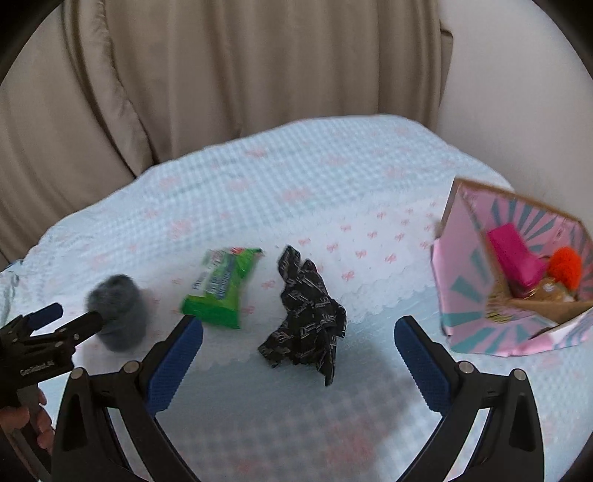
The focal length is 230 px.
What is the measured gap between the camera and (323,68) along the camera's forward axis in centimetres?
52.5

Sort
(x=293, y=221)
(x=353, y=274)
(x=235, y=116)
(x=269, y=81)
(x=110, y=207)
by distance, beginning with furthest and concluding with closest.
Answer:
(x=235, y=116) → (x=269, y=81) → (x=110, y=207) → (x=293, y=221) → (x=353, y=274)

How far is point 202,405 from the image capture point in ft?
0.581

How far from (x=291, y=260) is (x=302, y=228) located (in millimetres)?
83

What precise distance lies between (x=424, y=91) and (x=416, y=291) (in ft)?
2.702

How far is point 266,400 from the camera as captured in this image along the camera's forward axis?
18.1 centimetres

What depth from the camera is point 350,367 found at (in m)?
0.195

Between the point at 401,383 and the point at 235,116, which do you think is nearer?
the point at 401,383

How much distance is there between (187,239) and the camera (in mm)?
332

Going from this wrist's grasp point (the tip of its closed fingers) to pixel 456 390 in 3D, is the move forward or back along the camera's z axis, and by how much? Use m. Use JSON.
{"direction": "back", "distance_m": 0.076}

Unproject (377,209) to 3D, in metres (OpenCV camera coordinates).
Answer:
(0.126, -0.063, 0.336)

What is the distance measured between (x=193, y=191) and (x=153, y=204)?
9.9 centimetres

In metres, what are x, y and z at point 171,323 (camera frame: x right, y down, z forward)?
(-0.154, 0.090, 0.239)

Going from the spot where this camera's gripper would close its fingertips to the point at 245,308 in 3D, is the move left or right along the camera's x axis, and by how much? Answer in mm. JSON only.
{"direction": "left", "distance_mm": 59}

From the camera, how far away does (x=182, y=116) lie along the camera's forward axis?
487 millimetres

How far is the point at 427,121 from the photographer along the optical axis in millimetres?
678

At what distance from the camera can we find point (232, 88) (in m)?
0.534

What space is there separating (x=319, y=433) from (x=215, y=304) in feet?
0.529

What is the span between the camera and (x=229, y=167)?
0.446 meters

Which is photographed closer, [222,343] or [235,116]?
[222,343]

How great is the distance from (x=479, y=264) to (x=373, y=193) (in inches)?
9.41

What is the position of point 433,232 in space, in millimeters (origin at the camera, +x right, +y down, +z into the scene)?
(203, -27, 295)

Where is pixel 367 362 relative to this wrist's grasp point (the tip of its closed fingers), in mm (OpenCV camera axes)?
(68, 73, 66)

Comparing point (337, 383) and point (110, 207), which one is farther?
point (110, 207)

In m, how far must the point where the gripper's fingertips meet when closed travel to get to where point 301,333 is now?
0.073

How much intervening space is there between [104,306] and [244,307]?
0.167 meters

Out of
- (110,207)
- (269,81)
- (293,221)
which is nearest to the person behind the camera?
(293,221)
